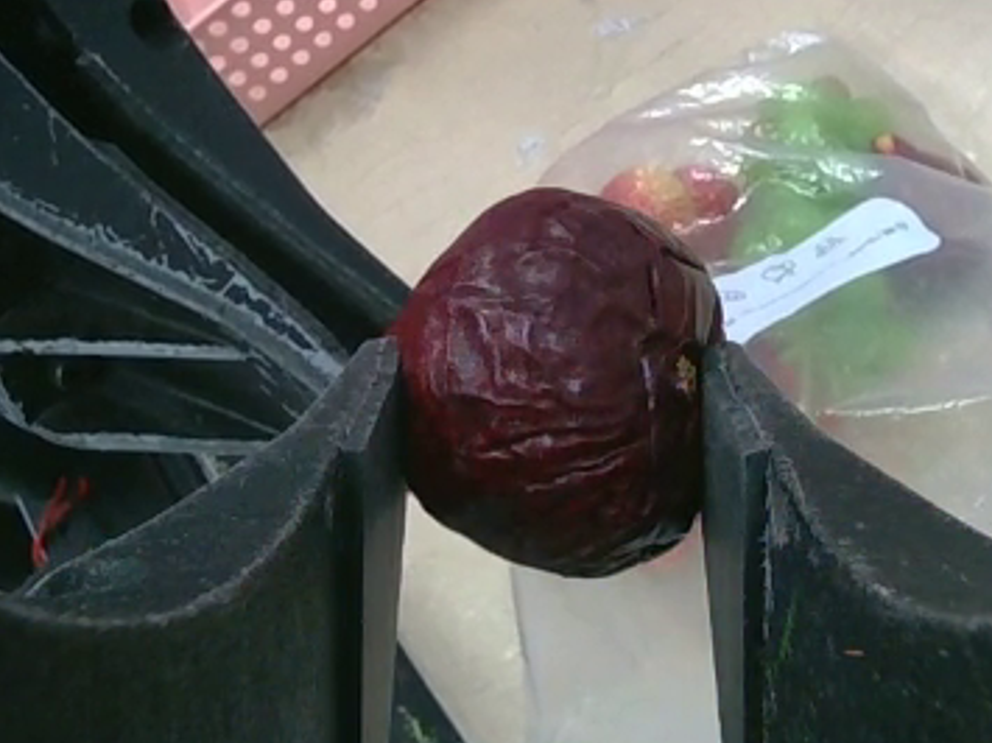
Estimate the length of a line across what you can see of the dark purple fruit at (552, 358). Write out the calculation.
True size ≈ 4.6 cm
Endpoints: (529, 565), (572, 194)
Size in the image = √((572 − 529)² + (565 − 194)²) = 373 px
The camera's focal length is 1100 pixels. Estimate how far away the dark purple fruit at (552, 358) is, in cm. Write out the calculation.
Depth = focal length × true size / size in the image = 1100 × 4.6 / 373 = 13.6 cm
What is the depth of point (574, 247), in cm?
13.2
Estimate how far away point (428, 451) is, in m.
0.128
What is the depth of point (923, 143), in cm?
40.4
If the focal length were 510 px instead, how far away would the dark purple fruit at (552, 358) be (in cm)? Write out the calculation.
Depth = focal length × true size / size in the image = 510 × 4.6 / 373 = 6.3 cm
